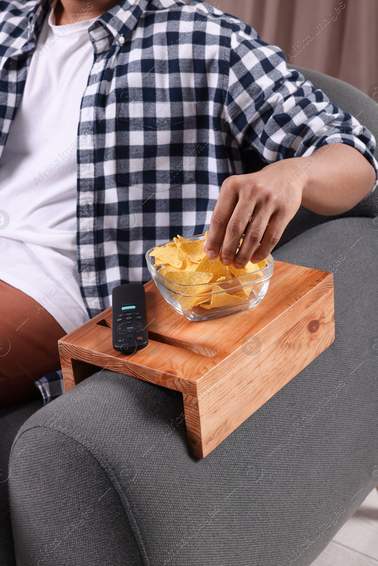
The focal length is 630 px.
Q1. Can you tell if the black remote control is more than 40 centimetres away from the camera?
A1. Yes

Q2. quick check: the glass bowl or pixel (159, 165) closer to cam? Tell me briefly.
A2. The glass bowl is the nearer one.

Q3. Range to the tortilla chip at (188, 281)? Tell me briefly.
A3. Looks like 81 centimetres.

Q4. Along the viewing direction, how far away is pixel (108, 177)? Tell me briefly.
A4. Roughly 110 centimetres from the viewpoint.

Q5. Looking at this photo, what's the depth of pixel (26, 260)? Tell me briefly.
A5. The camera is 113 centimetres from pixel (26, 260).

Q6. In the actual world, the tortilla chip at (188, 281) is how far from the black remote control at (129, 318)? Tell me briefly.
A6. Looks like 9 centimetres.

